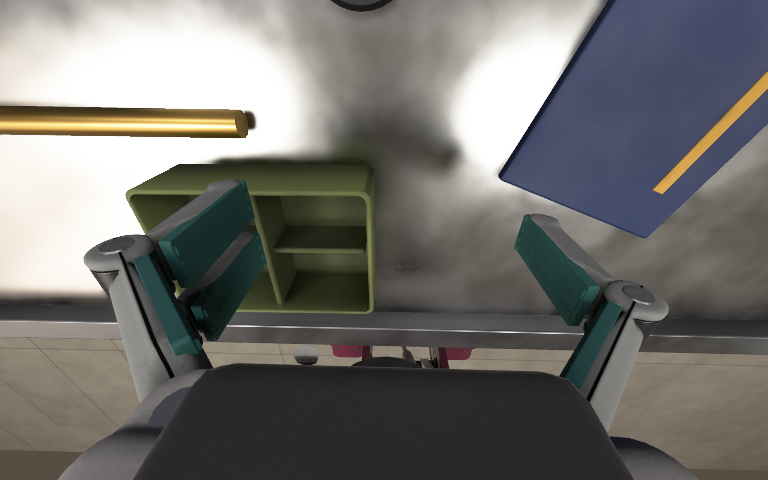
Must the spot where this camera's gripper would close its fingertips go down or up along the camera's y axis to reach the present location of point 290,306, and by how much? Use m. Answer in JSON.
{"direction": "down", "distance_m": 0.051}

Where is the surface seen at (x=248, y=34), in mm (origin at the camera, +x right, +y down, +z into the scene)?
(-70, -106, 148)

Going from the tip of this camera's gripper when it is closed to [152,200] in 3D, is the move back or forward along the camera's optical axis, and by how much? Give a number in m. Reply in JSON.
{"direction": "forward", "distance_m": 0.033}

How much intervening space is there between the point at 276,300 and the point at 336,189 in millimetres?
101

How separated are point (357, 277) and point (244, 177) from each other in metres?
0.11

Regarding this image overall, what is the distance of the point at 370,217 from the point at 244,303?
0.12 metres

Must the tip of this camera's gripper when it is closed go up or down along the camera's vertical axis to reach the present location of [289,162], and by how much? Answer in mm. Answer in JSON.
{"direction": "up", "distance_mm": 44}

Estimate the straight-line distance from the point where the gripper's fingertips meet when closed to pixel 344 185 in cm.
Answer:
3.9

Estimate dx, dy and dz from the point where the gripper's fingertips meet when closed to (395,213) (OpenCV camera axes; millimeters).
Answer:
(6, -13, 71)

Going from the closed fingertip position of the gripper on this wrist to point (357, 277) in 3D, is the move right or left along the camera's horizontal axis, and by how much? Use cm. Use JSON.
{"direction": "left", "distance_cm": 2.2}

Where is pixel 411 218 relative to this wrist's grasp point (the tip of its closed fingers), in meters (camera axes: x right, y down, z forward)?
(0.018, -0.010, 0.072)

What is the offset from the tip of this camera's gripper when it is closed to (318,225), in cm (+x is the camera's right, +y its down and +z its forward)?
(-4.9, -0.5, 7.4)

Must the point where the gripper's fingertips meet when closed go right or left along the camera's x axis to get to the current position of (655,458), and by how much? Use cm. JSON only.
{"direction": "right", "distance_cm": 3.3}

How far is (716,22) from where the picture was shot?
13.6 cm

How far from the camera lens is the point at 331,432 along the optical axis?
0.061ft

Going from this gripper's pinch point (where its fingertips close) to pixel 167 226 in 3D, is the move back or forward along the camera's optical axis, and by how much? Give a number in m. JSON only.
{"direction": "back", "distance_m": 0.045}

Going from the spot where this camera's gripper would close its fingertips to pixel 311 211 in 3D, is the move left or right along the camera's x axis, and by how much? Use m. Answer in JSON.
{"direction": "left", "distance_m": 0.052}

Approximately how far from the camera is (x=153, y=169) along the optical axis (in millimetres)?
189

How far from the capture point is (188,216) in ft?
0.30

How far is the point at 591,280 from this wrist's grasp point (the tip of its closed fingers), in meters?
0.08
